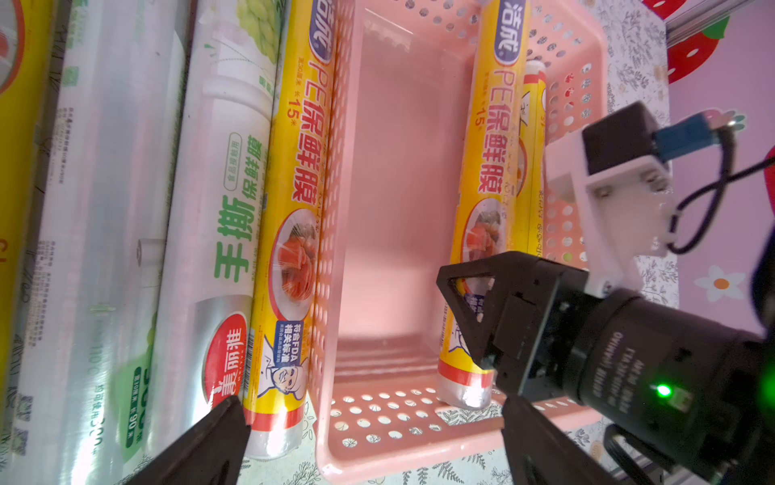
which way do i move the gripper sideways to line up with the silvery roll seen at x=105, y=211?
Left
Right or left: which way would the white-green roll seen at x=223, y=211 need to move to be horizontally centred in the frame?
Right
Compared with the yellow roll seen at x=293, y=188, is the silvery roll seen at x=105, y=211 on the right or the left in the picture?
Left
